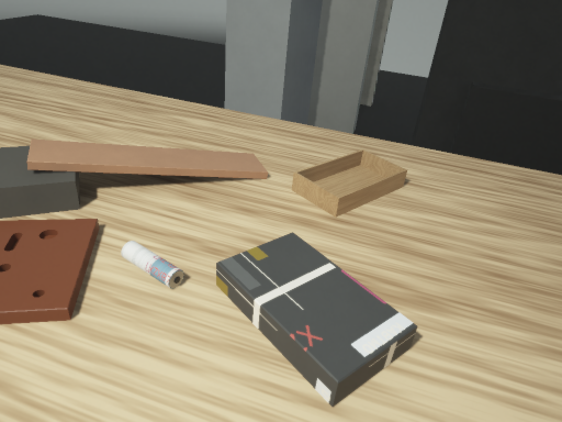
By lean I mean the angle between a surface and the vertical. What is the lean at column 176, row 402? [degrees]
90 deg
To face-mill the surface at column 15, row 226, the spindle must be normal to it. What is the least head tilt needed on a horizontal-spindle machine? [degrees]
90 deg
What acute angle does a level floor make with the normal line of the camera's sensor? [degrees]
32 deg
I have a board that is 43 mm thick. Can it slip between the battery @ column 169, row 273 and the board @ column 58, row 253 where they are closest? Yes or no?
No
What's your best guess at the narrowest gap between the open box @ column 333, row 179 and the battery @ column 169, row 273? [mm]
154 mm
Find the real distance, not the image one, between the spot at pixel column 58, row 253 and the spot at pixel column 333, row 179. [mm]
265 mm
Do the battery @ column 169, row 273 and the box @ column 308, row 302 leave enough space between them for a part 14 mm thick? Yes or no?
Yes
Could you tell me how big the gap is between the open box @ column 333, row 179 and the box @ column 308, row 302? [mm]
72 mm
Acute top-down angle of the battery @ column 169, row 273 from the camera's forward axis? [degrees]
57 deg
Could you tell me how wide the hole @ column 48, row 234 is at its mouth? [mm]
12 mm
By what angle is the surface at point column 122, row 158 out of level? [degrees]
9 deg
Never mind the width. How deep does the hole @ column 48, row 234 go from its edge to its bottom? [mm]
5 mm
